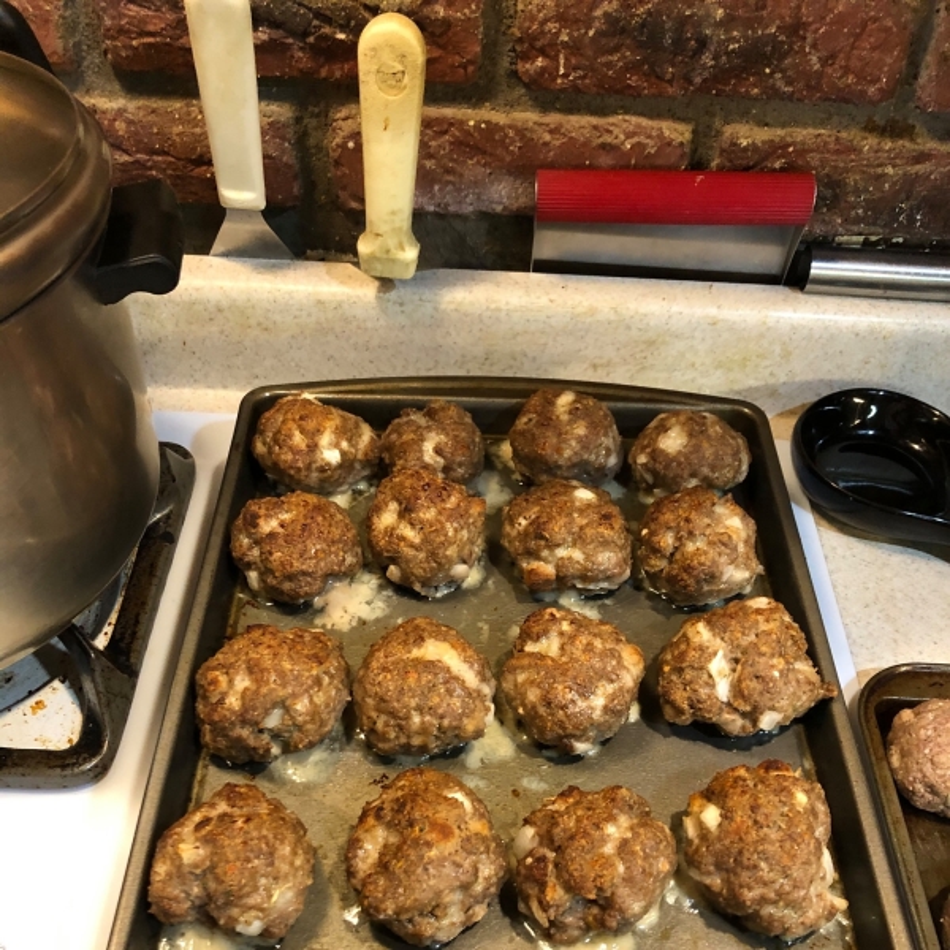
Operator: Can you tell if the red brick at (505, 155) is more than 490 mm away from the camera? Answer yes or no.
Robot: yes
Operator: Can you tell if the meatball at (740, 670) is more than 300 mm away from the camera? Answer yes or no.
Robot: yes
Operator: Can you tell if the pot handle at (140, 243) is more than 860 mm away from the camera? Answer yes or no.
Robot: no
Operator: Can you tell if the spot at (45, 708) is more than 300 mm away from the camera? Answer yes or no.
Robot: yes
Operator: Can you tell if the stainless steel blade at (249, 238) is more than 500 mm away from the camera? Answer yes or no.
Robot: yes
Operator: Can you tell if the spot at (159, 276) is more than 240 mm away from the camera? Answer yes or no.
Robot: yes
